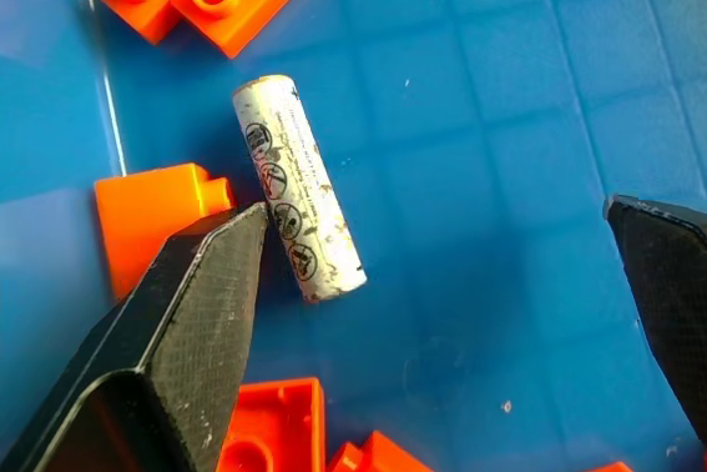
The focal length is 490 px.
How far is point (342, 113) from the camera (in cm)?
11.4
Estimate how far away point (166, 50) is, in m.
0.111
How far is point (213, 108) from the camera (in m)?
0.111
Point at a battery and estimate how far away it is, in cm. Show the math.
Location: (294, 180)
Edges: (257, 79), (337, 295)
Size in the image = sqrt((337 - 257)**2 + (295 - 79)**2) = 230 px
Physical size ~ 4.6 cm
Distance = focal length * physical size / size in the image = 490 * 4.6 / 230 = 9.8 cm
